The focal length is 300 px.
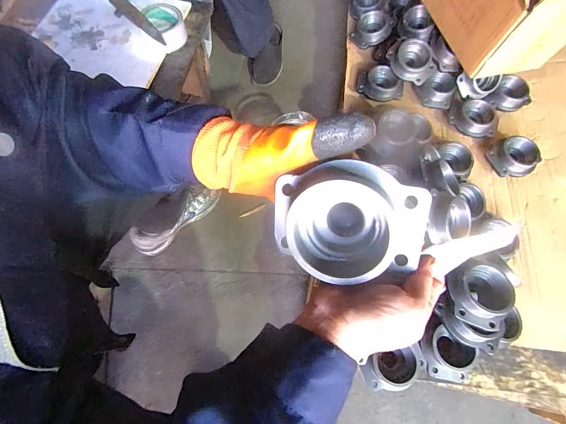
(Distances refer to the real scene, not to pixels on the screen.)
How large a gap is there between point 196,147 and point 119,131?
0.074 metres

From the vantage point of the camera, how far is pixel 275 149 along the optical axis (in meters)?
0.231

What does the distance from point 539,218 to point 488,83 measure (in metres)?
0.367

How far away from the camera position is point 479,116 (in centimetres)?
78.7

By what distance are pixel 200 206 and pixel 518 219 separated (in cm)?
80.0

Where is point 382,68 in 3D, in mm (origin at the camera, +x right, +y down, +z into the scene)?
(277, -400, 820)

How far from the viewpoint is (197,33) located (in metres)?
0.707

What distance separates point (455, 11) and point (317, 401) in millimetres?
881

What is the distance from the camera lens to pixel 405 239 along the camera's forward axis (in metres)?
0.236

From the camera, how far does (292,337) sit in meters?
0.228

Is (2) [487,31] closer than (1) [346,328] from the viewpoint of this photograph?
No

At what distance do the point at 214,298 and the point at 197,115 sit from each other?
0.597 m

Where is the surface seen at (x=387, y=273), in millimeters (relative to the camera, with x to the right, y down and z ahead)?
(87, 51, 246)

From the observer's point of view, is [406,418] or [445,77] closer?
[406,418]

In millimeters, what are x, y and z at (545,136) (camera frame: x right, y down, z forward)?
(710, -206, 799)

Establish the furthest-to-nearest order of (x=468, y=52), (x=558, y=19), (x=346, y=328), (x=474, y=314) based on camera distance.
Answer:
(x=468, y=52) → (x=558, y=19) → (x=474, y=314) → (x=346, y=328)

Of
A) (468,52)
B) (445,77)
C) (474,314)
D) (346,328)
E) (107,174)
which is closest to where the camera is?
(346,328)

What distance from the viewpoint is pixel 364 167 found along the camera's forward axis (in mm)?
229

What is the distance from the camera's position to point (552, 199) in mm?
730

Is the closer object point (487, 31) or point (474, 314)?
point (474, 314)

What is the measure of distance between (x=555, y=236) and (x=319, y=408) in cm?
81.0

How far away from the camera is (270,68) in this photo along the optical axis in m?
1.002

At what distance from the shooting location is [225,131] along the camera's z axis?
0.821ft
